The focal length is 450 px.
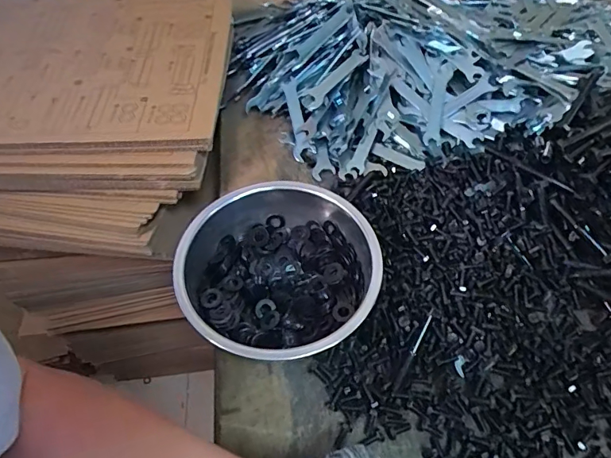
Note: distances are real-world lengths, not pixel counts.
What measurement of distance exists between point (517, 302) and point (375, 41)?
382mm

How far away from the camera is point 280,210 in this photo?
453 mm

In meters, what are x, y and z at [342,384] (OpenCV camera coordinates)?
(0.031, 0.131, 0.380)

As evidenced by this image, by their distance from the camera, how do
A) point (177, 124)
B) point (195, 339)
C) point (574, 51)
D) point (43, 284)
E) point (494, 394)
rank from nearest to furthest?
point (494, 394)
point (177, 124)
point (574, 51)
point (43, 284)
point (195, 339)

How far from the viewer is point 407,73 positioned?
58.3 centimetres

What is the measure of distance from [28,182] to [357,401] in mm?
409

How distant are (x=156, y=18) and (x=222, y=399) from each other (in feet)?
1.568

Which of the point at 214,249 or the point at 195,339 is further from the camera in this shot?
the point at 195,339

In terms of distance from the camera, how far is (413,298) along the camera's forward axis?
40.1 centimetres

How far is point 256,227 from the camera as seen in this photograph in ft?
1.497

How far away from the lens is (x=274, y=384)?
0.388 m

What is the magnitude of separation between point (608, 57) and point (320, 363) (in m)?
0.503

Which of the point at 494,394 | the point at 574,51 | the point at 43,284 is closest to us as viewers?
the point at 494,394

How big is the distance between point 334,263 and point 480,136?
0.865ft

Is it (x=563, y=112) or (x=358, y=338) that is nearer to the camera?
(x=358, y=338)

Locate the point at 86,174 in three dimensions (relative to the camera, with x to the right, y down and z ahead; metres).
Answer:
(-0.231, -0.058, 0.474)

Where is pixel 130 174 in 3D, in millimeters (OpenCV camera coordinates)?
(-184, -58, 473)

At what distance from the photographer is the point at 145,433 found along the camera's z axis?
11.77 inches

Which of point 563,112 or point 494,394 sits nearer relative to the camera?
point 494,394

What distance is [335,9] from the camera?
0.590 metres

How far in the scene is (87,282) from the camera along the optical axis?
0.695 m

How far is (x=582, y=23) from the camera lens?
0.638 meters

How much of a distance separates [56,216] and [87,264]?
18.7 cm
